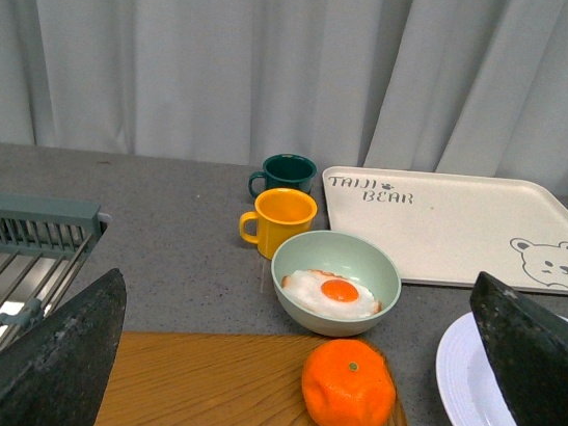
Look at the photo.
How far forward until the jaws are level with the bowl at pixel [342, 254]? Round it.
Something like 0.31 metres.

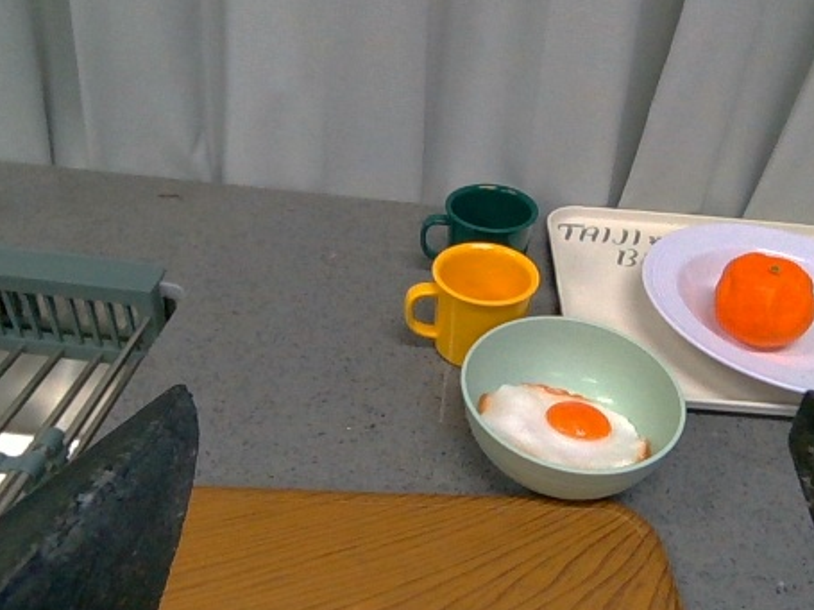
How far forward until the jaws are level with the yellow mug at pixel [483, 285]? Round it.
Something like 0.38 metres.

